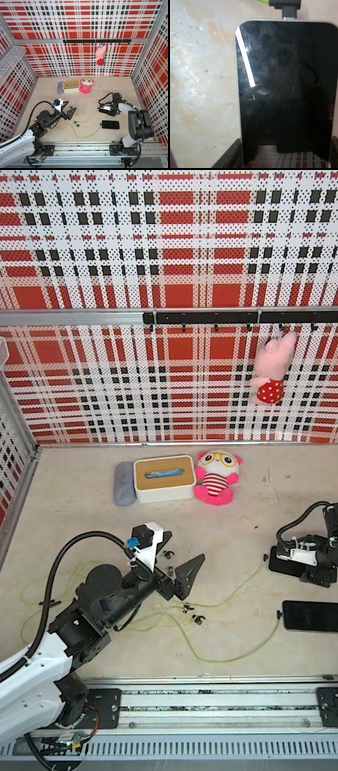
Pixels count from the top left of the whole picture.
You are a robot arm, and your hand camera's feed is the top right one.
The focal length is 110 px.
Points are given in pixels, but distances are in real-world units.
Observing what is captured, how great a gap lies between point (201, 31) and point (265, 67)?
6.0 centimetres

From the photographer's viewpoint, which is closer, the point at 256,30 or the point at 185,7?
the point at 256,30

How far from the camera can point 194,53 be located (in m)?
0.102

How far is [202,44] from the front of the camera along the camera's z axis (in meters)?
0.101

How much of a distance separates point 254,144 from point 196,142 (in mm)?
55

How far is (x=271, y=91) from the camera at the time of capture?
74 mm

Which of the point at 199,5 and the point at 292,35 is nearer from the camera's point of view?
the point at 292,35

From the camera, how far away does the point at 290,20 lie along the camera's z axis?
0.219 feet

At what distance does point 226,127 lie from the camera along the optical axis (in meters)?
0.110

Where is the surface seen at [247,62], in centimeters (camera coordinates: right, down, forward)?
(-0.3, -1.3, 7.4)

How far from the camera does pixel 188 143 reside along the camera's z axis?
4.45 inches

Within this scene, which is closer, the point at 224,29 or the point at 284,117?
the point at 284,117

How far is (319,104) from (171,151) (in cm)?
12.4

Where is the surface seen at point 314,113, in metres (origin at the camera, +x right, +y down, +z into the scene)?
(0.043, 0.020, 0.072)

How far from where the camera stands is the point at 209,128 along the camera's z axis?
11.0 centimetres

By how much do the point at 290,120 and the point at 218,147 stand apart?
0.073 meters

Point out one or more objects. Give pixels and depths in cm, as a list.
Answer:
- phones (288, 82): 7.1 cm

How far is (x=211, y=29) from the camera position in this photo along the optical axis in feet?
0.324
